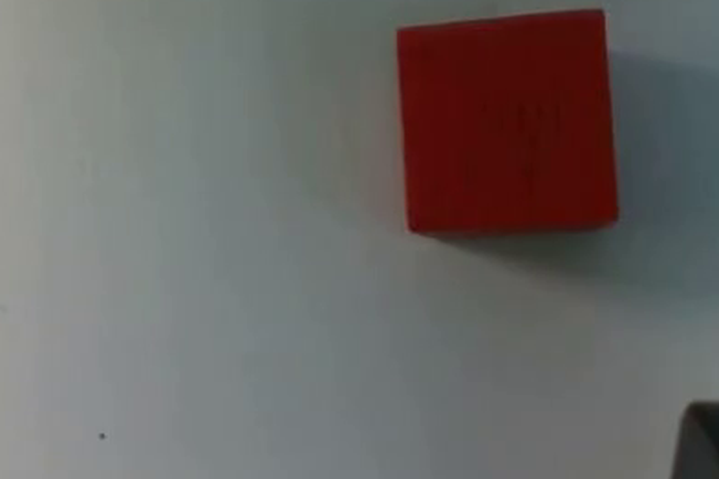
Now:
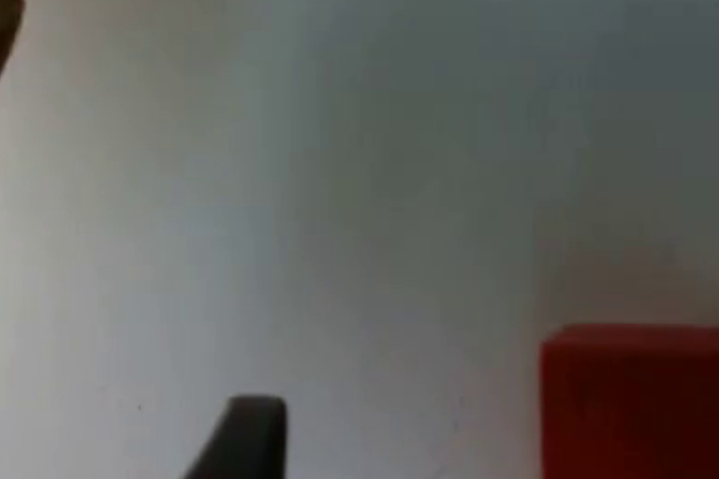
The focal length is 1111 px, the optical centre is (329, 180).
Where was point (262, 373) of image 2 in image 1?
[210, 128]
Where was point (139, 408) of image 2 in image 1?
[114, 167]
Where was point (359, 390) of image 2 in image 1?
[285, 130]
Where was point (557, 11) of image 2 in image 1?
out of view
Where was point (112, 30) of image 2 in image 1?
out of view
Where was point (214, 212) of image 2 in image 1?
[164, 11]
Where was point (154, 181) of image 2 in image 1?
out of view
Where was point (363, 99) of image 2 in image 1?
out of view
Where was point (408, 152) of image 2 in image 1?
out of view
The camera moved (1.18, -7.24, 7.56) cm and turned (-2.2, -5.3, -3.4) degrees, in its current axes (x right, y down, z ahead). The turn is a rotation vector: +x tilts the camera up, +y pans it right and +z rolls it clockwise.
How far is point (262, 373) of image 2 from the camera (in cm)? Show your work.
Match in image 1: (210, 128)
Lens distortion: small
With the camera's turn undone = (210, 128) rotated by (2.2, 5.3, 3.4) degrees = (318, 82)
Shift in y = 82 - 373 = -291 px
Pixels from centre = 82 - 180 = -98 px
Depth = (focal length · move down - pixels from centre · move ahead) / shift = (1111 · (-7.24) - (-98) · 7.56) / (-291) = (-8043.64 - (-740.88)) / (-291) = -7302.76 / (-291) = 25.1 cm
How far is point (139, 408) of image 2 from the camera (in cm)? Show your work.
Match in image 1: (114, 167)
Lens distortion: small
With the camera's turn undone = (114, 167) rotated by (2.2, 5.3, 3.4) degrees = (221, 115)
Shift in y = 115 - 408 = -293 px
Pixels from centre = 115 - 180 = -65 px
Depth = (focal length · move down - pixels from centre · move ahead) / shift = (1111 · (-7.24) - (-65) · 7.56) / (-293) = (-8043.64 - (-491.4)) / (-293) = -7552.24 / (-293) = 25.8 cm
